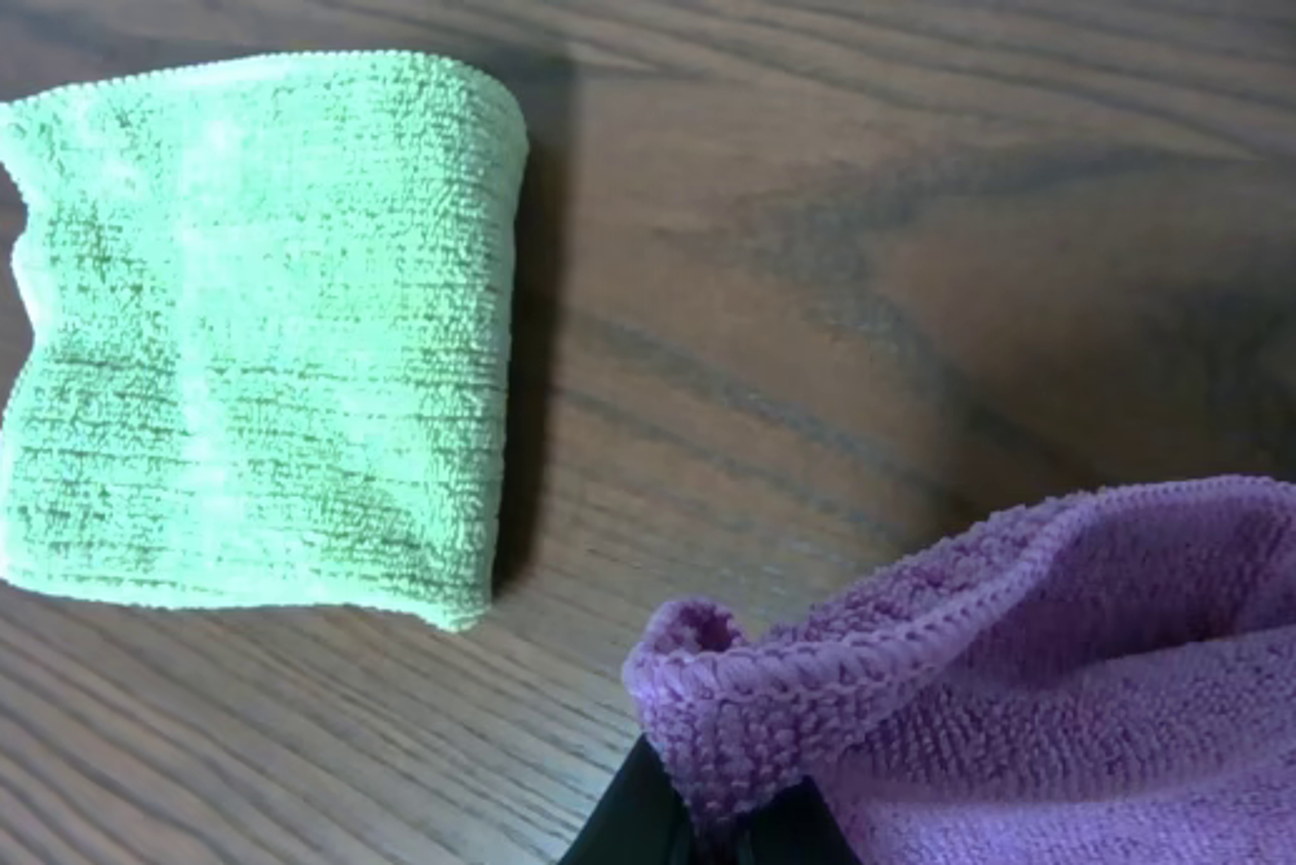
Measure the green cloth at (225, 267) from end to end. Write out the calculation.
Actual size ≈ 13.1 cm
Edge pixels: (200, 606), (241, 61)
Apparent size = √((241 − 200)² + (606 − 61)²) = 547 px
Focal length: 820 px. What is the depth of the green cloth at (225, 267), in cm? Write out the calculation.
Distance = focal length × actual size / apparent size = 820 × 13.1 / 547 = 19.6 cm
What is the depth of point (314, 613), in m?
0.221
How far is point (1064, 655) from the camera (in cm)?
14.6
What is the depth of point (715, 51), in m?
0.205
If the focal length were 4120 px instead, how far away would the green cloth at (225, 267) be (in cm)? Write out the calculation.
Distance = focal length × actual size / apparent size = 4120 × 13.1 / 547 = 98.7 cm
